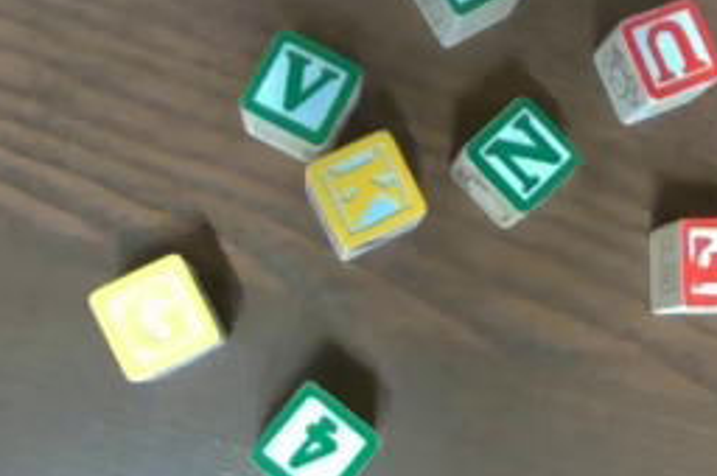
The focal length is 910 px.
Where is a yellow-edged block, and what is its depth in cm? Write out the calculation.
Pixel: (163, 326)
Edges: (109, 344), (202, 297)
Size in the image = sqrt((202 - 109)^2 + (344 - 297)^2) = 104 px
Physical size: about 3.1 cm
Depth = focal length * physical size / size in the image = 910 * 3.1 / 104 = 27.1 cm
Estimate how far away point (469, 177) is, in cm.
30.9
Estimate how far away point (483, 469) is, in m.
0.315
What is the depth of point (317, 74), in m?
0.291
